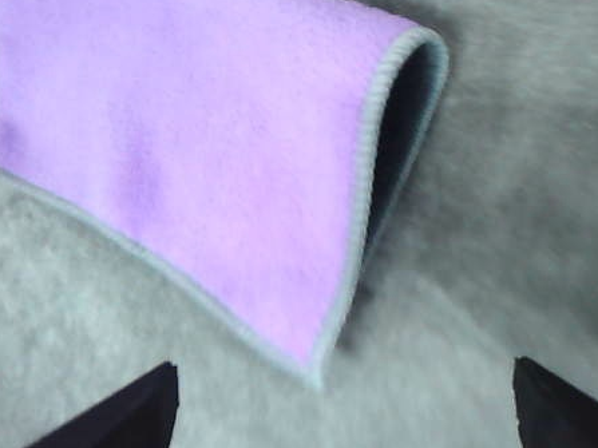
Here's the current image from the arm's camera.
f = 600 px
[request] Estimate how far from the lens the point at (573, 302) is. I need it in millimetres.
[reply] approximately 145 millimetres
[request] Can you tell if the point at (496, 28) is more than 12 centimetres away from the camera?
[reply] yep
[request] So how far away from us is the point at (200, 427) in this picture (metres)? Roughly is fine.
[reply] approximately 0.23 metres
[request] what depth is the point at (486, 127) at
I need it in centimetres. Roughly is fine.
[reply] approximately 16 centimetres
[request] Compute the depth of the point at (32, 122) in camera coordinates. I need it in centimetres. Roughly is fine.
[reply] approximately 30 centimetres
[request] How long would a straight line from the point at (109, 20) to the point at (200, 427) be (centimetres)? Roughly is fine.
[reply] approximately 17 centimetres
